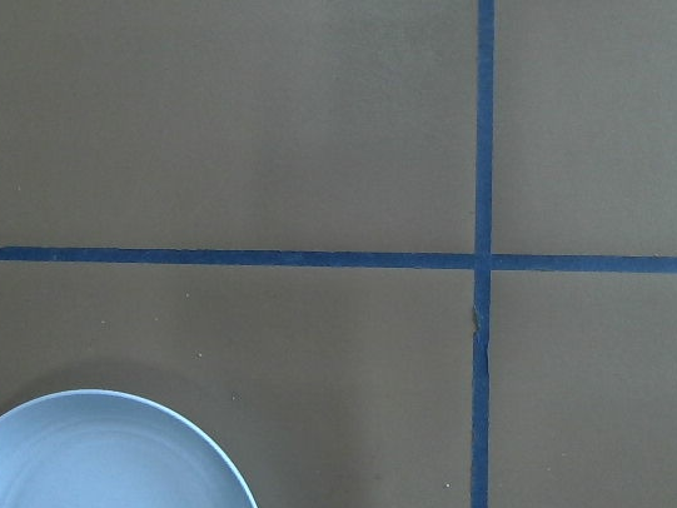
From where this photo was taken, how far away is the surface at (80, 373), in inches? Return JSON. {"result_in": 15.5}
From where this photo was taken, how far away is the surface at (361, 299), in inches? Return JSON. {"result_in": 15.0}
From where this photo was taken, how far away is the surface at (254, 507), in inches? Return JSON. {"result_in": 13.8}
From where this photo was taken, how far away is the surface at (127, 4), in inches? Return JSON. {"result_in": 16.1}
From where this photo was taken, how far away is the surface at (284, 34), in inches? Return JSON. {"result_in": 15.7}
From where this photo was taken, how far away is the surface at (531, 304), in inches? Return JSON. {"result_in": 14.7}
